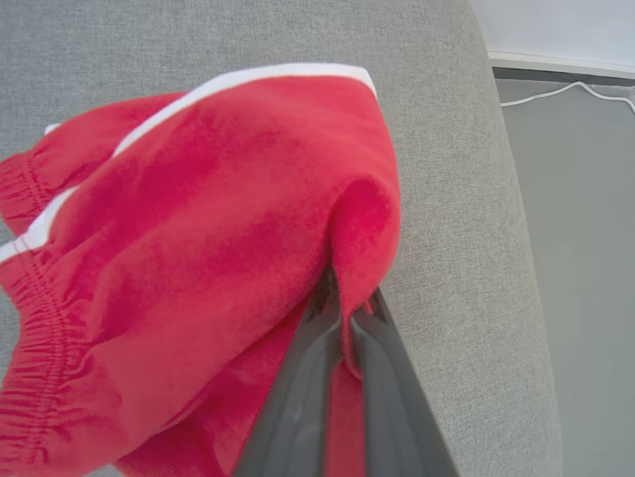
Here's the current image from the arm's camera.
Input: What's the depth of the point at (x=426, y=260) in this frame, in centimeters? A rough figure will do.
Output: 21
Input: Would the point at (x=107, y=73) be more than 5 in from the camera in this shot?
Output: Yep.
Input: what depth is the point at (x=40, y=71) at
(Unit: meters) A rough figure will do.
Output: 0.18
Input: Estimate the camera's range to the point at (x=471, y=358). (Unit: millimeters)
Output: 202
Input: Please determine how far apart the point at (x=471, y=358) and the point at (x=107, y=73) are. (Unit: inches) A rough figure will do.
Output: 11
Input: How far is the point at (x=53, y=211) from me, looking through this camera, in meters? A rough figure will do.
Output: 0.16
